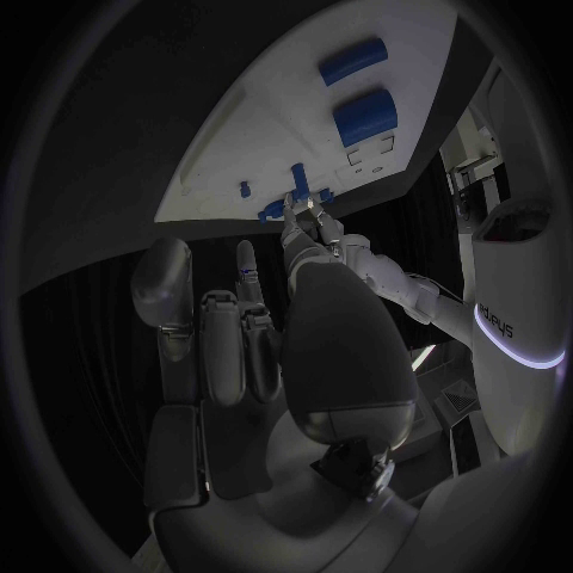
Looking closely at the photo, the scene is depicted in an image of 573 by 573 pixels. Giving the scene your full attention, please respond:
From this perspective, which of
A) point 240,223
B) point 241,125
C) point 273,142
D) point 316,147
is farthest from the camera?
point 240,223

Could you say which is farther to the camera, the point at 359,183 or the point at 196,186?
the point at 359,183

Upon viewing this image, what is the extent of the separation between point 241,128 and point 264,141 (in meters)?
0.030

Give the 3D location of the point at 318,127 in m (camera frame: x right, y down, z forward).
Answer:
(0.038, -0.134, 0.136)

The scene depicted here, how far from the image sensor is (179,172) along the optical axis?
0.130 m

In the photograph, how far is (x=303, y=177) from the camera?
0.600ft

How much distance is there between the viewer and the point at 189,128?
0.317 feet

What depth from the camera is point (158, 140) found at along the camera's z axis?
0.090 meters

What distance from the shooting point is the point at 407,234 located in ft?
3.739

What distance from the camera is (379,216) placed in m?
1.164

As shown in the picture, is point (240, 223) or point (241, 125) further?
point (240, 223)

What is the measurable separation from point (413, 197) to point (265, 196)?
1.410 meters

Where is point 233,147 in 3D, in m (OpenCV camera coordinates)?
(-0.043, -0.097, 0.117)

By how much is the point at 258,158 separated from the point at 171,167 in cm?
9.3

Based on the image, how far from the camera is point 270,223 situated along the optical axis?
491 millimetres

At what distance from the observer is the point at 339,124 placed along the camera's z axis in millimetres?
113

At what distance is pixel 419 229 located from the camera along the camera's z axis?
103.8cm

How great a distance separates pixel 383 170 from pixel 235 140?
30.8cm

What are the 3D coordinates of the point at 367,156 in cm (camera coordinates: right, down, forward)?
(11.8, -14.4, 17.9)

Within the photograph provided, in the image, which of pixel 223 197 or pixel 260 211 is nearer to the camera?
pixel 223 197

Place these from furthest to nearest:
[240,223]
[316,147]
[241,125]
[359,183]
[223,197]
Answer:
[240,223] > [359,183] > [223,197] > [316,147] > [241,125]

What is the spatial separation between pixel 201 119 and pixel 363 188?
1.362 ft

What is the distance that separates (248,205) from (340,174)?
7.05 inches
